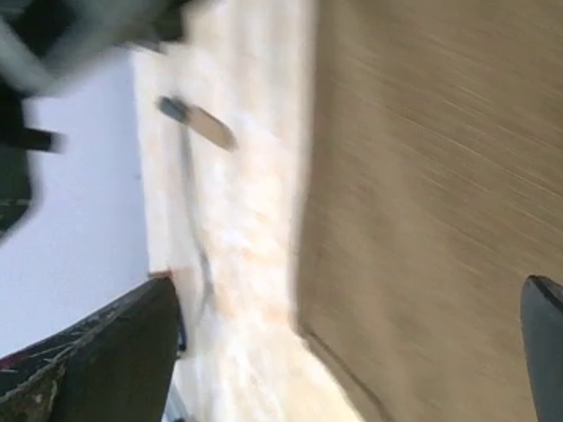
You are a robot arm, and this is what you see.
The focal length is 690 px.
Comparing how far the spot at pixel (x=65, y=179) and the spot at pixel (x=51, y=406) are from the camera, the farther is the spot at pixel (x=65, y=179).
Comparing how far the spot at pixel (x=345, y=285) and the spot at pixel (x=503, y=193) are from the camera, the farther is the spot at pixel (x=345, y=285).
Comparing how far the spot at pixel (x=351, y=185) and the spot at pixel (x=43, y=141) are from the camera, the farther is the spot at pixel (x=43, y=141).
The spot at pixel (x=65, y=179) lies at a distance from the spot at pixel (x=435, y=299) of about 72.0cm.
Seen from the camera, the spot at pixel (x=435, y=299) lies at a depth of 22.8cm.
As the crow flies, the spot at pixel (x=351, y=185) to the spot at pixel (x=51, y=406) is 20.1cm.
